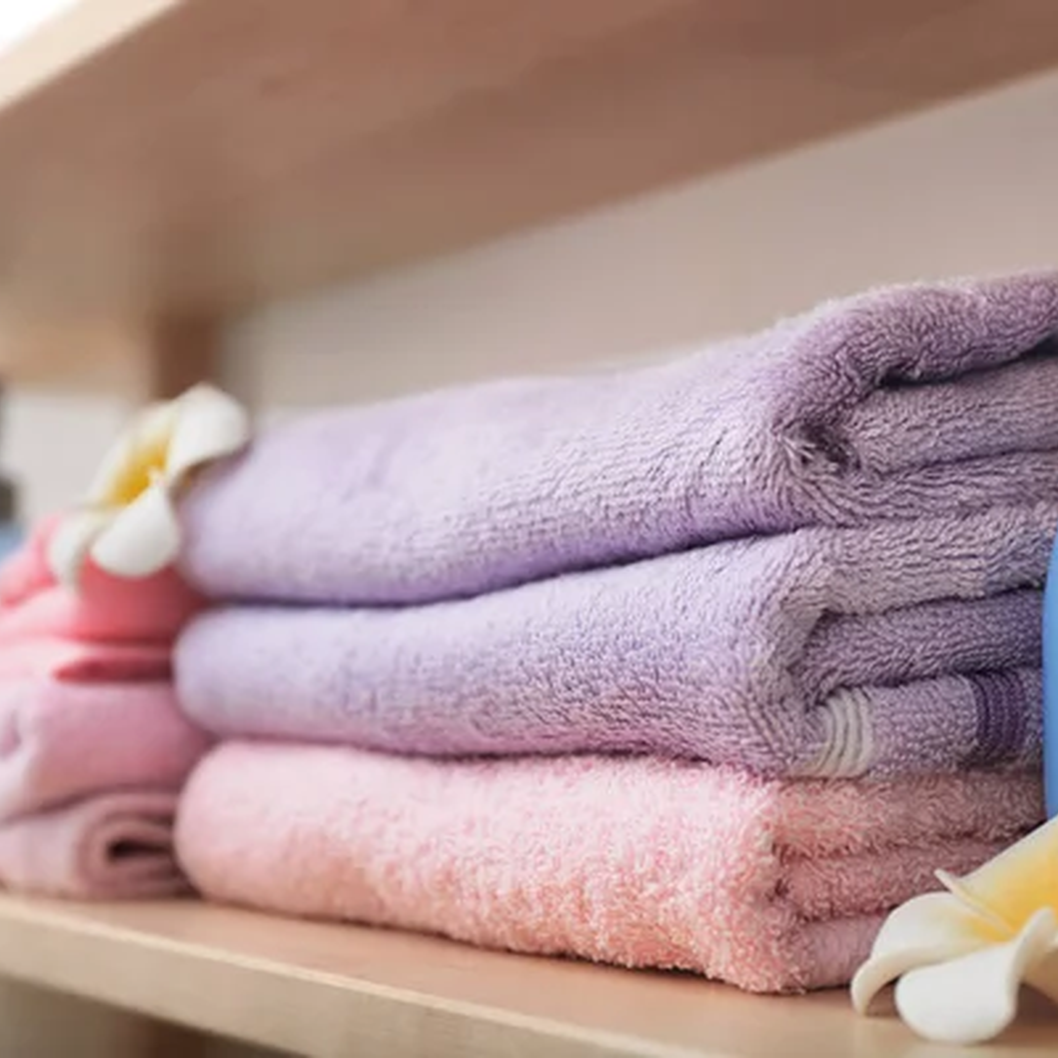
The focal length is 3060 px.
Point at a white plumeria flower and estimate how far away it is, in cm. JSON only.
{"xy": [1046, 916], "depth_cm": 62.2}
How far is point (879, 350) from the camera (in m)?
0.703
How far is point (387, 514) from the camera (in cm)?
82.3
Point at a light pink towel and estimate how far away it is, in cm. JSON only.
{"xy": [591, 855], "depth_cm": 73.2}
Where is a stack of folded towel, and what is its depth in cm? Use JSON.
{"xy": [662, 630], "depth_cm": 71.1}
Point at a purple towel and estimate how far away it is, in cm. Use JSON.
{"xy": [702, 445], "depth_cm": 70.8}
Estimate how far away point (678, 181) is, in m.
1.017
